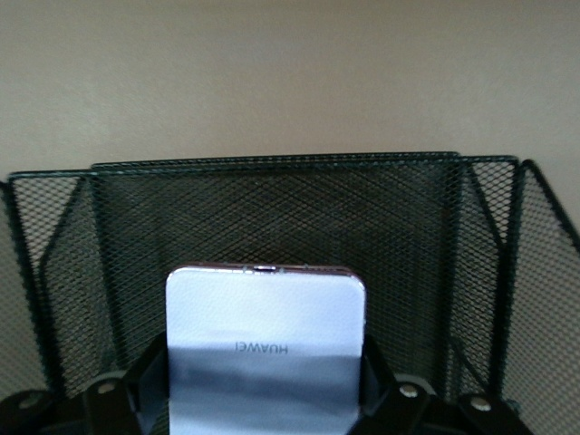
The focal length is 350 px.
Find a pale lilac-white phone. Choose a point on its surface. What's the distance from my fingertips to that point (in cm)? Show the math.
Where the fingertips would meet: pixel (269, 346), depth: about 16.4 cm
Pale lilac-white phone: pixel (264, 348), depth: about 13.6 cm
Ahead = object depth - fingertip depth = 13.6 - 16.4 = -2.8 cm
Right of the fingertips: about 0.0 cm
Down from the fingertips: about -0.9 cm
Total distance = sqrt(ahead^2 + right^2 + down^2) = sqrt((-2.8)^2 + 0.0^2 + (-0.9)^2) = 2.9 cm
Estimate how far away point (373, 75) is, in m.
0.219
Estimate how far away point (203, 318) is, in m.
0.135
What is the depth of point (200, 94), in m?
0.220
